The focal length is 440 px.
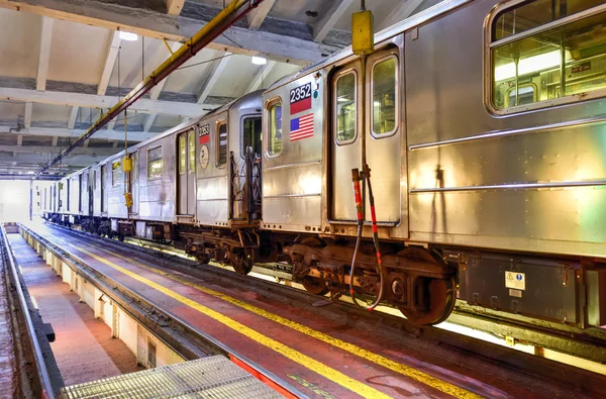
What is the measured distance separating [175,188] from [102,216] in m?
9.82

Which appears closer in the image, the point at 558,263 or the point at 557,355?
the point at 558,263

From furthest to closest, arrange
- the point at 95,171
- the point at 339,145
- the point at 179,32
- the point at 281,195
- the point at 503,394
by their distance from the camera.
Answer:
1. the point at 95,171
2. the point at 179,32
3. the point at 281,195
4. the point at 339,145
5. the point at 503,394

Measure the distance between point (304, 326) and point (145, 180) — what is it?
8.92 meters

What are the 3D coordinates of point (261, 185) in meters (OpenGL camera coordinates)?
(-0.77, 0.26, -8.02)

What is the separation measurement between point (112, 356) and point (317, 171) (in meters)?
5.22

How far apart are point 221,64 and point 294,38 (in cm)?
439

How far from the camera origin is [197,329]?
5.37 meters

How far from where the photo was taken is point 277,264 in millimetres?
11039

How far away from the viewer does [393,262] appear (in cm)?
492

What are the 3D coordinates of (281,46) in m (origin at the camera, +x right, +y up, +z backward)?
(-0.51, 3.58, -10.23)

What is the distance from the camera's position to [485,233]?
376cm

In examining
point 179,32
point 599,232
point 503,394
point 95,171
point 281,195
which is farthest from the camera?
point 95,171

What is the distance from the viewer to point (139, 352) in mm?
6824

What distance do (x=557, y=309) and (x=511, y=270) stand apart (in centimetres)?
45

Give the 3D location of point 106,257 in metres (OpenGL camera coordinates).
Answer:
(-6.30, -1.85, -13.98)

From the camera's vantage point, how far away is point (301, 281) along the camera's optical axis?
700cm

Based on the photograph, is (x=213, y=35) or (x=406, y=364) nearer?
(x=406, y=364)

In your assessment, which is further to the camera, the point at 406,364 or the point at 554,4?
the point at 406,364

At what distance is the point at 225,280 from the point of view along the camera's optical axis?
9.04 m

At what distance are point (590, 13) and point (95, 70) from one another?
14143mm

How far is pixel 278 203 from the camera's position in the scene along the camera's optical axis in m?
6.72

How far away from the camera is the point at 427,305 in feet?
16.1
